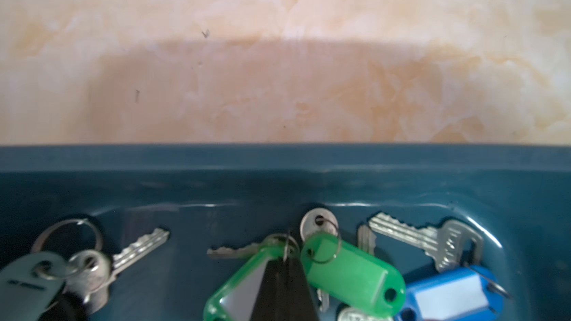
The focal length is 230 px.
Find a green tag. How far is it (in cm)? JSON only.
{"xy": [357, 278], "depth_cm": 10.1}
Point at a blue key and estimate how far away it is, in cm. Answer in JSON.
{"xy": [455, 300], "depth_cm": 10.2}
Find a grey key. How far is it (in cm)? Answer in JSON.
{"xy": [441, 242], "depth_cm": 10.8}
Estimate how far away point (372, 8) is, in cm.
12.9
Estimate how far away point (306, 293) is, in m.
0.07
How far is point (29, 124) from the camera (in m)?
0.12
